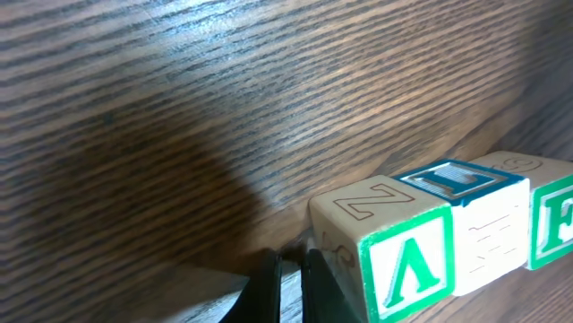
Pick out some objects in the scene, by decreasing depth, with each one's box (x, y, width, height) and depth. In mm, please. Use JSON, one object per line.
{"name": "wooden letter block", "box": [473, 152, 100, 118], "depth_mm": 92}
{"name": "wooden letter block", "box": [396, 160, 133, 136], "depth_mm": 81}
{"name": "wooden letter block", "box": [310, 176, 145, 146], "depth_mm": 72}

